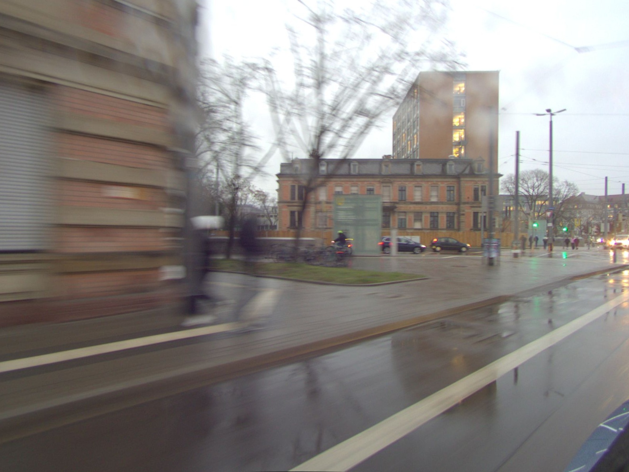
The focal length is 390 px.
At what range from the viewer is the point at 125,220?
6.19 metres

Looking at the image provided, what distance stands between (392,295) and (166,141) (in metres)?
5.81

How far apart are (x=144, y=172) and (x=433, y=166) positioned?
63843mm

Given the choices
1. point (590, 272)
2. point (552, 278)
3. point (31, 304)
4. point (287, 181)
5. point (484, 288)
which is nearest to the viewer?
point (31, 304)

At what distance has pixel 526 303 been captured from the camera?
9.19 m

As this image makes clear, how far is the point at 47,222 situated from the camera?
567 centimetres

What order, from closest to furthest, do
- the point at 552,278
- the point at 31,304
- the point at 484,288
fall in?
the point at 31,304
the point at 484,288
the point at 552,278

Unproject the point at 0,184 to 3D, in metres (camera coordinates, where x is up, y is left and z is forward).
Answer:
(0.70, 4.42, 5.31)

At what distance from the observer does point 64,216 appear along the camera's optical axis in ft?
18.3

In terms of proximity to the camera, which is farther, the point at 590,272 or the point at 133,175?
the point at 590,272

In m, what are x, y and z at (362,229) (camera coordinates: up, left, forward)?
(0.45, -3.28, 27.08)

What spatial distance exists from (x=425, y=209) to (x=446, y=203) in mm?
3633

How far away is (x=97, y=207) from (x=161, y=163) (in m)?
1.32

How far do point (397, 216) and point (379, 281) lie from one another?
5398cm

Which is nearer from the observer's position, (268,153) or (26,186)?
(26,186)

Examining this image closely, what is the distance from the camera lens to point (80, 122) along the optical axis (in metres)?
5.72

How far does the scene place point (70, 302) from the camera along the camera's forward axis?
5.64m

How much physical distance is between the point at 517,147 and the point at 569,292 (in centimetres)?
2107

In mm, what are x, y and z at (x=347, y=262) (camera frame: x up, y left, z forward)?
(-1256, -1608, 19301)

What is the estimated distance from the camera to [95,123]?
5.87 m

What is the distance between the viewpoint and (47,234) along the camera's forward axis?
18.7ft

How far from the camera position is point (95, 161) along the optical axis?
231 inches

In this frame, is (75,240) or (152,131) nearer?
(75,240)
